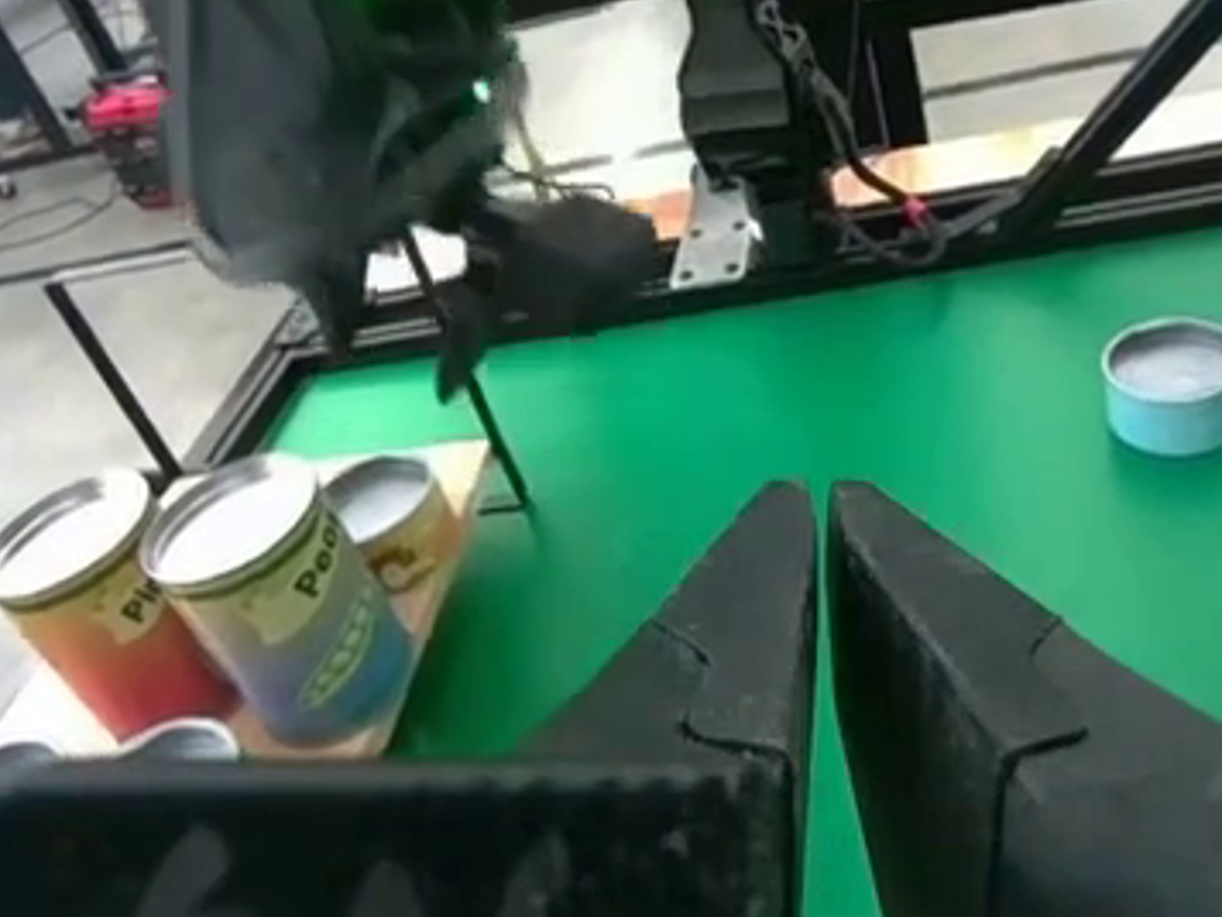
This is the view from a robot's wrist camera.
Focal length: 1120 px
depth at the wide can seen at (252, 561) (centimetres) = 38.7
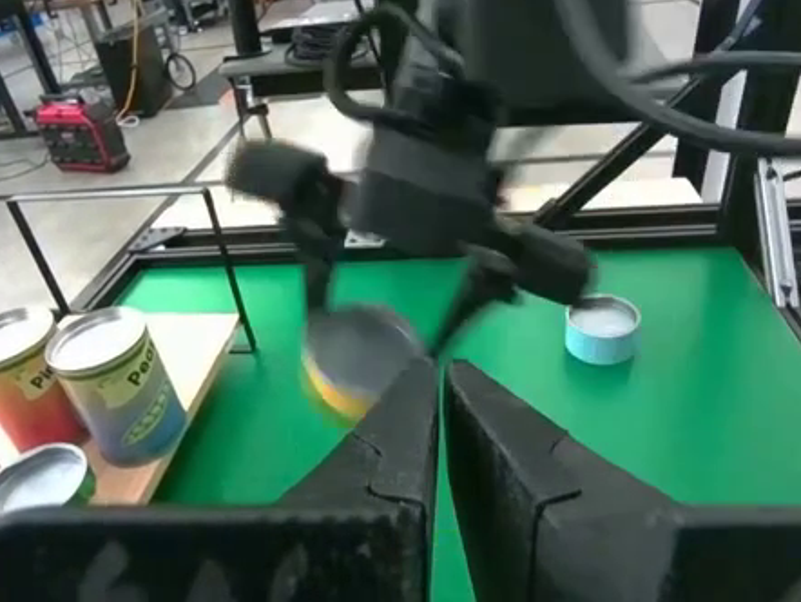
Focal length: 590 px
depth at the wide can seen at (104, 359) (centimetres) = 37.9
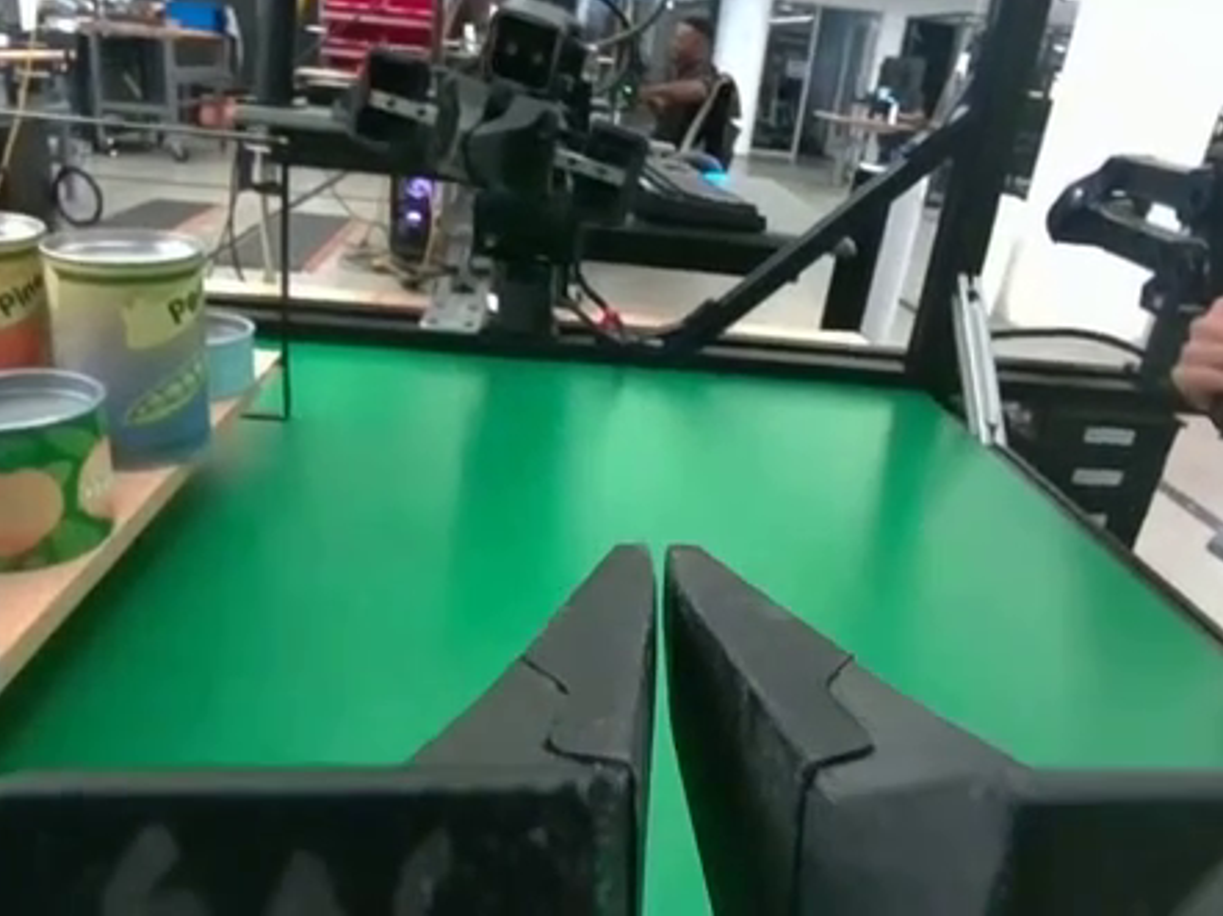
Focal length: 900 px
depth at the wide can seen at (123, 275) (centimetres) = 37.6
